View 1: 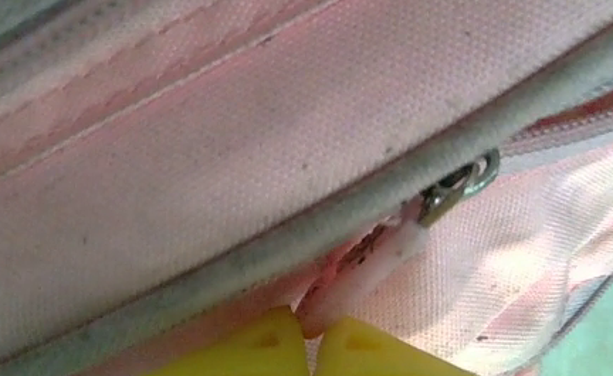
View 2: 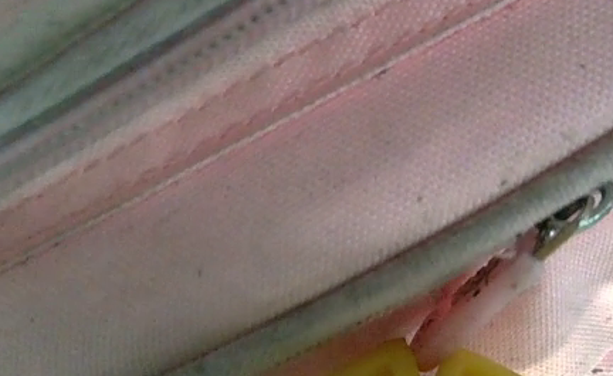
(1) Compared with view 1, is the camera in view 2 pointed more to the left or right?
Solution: left
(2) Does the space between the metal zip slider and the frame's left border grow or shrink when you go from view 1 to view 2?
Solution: grow
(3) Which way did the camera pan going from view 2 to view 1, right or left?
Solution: right
